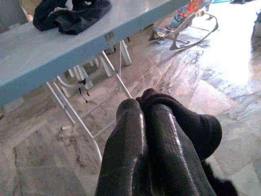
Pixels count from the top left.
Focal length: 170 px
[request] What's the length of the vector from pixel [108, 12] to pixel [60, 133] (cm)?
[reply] roughly 92.1 centimeters
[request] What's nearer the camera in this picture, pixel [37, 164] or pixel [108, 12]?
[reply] pixel [108, 12]
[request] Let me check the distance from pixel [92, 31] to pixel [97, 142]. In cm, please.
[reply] roughly 75.5 centimeters
